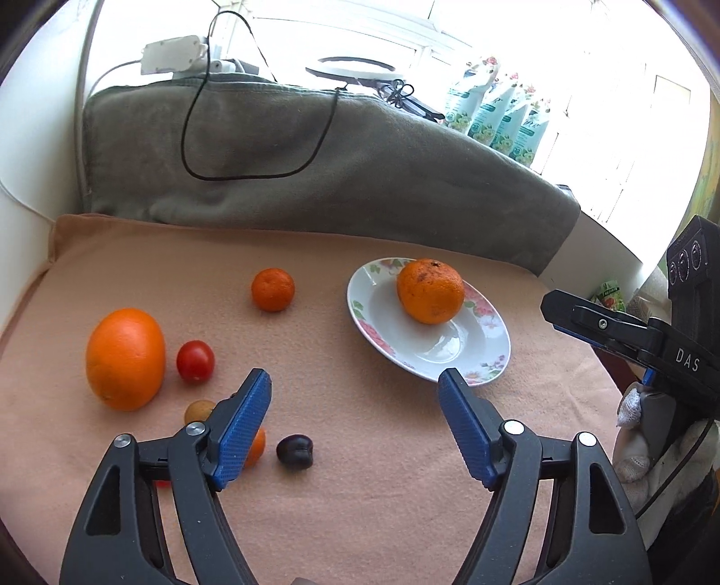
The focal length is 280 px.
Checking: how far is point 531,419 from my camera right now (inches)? About 8.6 in.
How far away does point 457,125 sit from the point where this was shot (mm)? Estimated at 439 mm.
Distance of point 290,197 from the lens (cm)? It's 29.4 cm away.
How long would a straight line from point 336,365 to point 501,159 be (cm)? My estimate is 35.4 cm.
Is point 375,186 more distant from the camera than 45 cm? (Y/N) N.
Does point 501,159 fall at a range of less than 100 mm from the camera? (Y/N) N.
